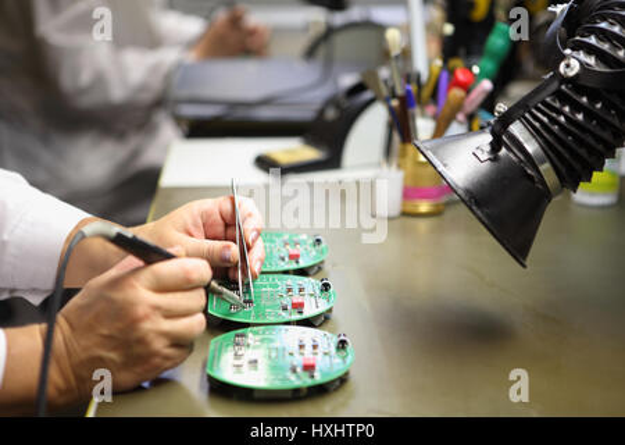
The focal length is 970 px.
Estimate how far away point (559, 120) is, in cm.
104.4
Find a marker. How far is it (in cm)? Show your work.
Pixel: (411, 111)
Opposite edges: (409, 84), (414, 139)
Span in pixels = sqrt((414 - 409)^2 + (139 - 84)^2) = 55 px
True span: about 8.0 cm
Distance = focal length * true span / span in pixels = 970 * 8.0 / 55 = 141.1 cm
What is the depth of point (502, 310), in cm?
116.4
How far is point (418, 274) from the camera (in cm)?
125.4
